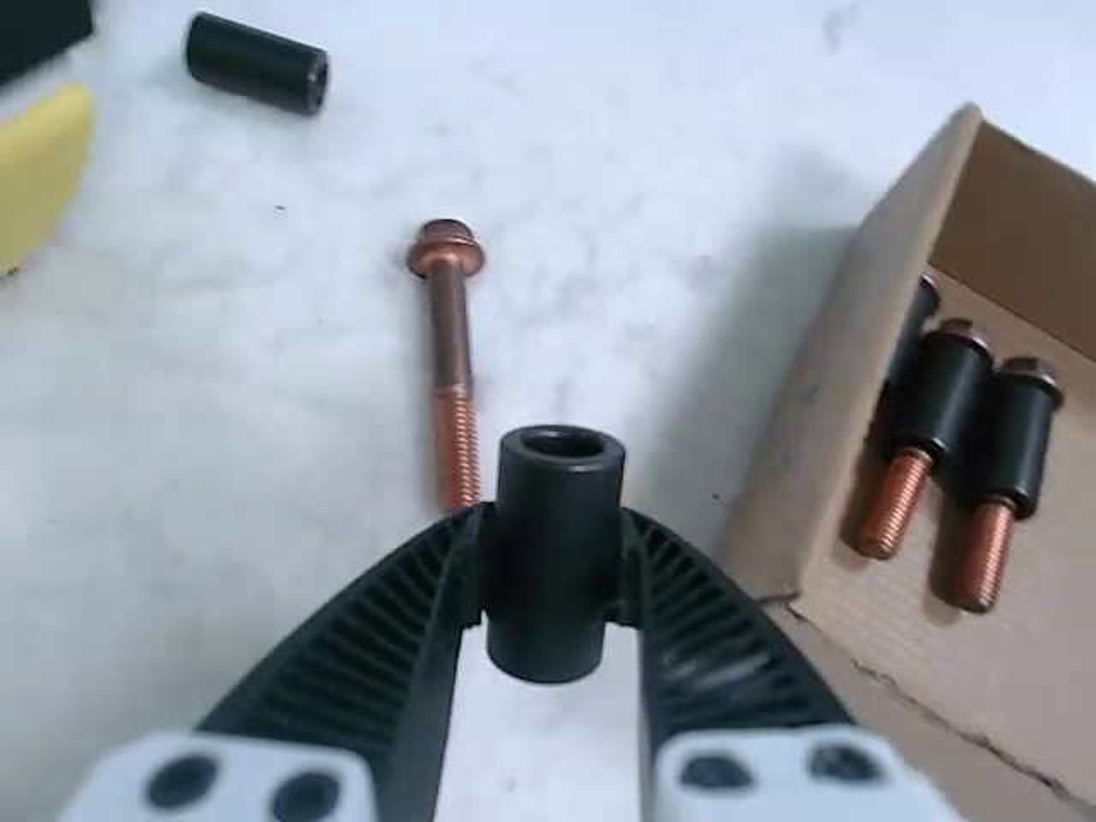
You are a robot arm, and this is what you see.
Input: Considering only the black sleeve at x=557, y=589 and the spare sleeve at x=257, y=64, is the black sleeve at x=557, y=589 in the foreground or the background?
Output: the foreground
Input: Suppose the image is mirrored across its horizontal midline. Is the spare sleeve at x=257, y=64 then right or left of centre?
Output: left
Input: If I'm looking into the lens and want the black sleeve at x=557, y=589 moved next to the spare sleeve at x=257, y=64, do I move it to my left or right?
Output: right
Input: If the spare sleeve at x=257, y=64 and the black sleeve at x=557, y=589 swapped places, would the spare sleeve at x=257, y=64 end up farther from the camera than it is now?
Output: no
